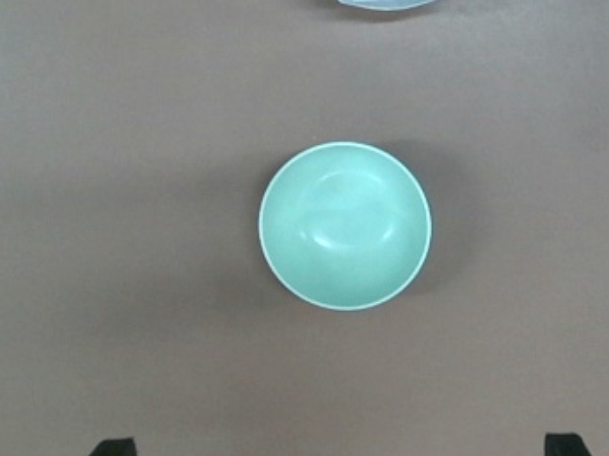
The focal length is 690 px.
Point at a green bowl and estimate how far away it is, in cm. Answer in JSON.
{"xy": [345, 213], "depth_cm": 57.4}
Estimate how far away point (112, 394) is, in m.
0.61
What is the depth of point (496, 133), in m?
0.56
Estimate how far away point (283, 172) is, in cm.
53.5
